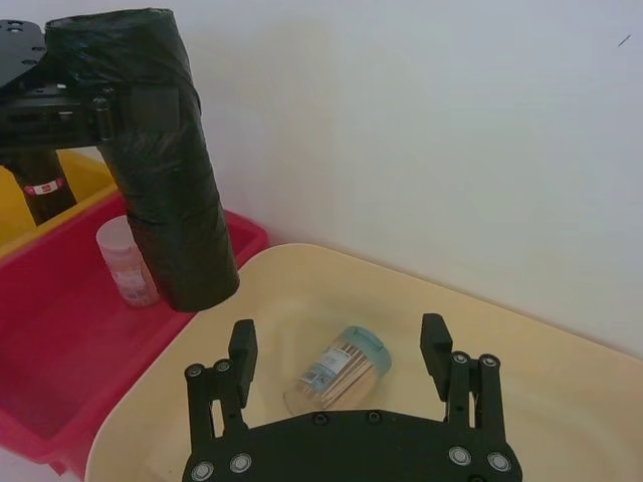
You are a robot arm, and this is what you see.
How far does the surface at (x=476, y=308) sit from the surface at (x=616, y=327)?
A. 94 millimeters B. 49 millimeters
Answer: A
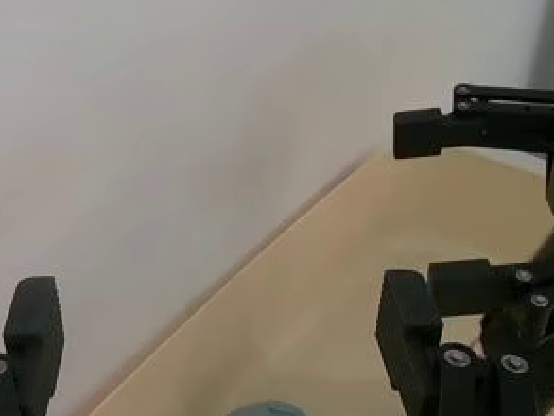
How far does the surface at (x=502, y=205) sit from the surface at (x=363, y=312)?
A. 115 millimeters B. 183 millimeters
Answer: A
